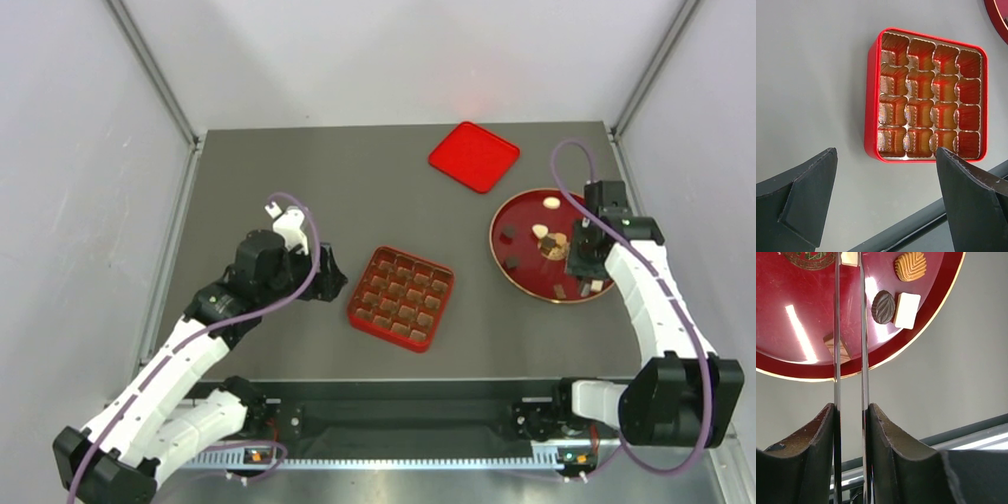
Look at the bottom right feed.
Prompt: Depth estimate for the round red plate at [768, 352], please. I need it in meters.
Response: 0.240 meters.

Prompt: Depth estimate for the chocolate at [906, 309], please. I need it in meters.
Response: 0.222 meters.

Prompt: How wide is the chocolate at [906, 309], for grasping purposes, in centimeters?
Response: Around 2.3 centimeters, I'd say.

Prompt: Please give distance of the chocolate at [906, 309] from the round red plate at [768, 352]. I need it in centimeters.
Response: Close to 16.4 centimeters.

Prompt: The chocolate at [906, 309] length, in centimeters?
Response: It comes to about 3.6 centimeters.

